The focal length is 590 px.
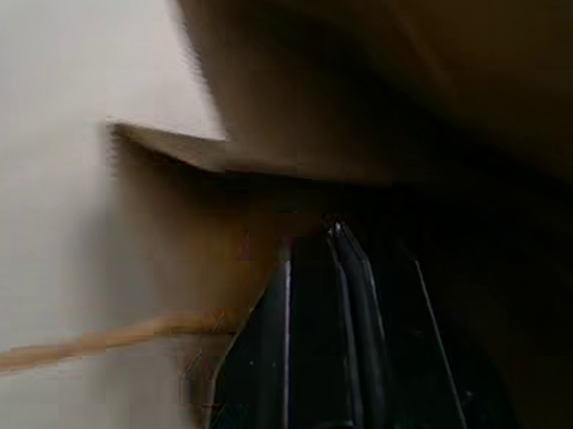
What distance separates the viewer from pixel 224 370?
2.48 inches

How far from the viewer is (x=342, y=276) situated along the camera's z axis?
7.2 cm

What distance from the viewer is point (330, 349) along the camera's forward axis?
63 millimetres

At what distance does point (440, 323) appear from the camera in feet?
0.221

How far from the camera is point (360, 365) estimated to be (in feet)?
0.201

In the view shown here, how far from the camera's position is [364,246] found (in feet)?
0.249

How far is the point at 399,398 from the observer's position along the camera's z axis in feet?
0.192

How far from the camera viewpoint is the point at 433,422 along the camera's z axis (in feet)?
0.183
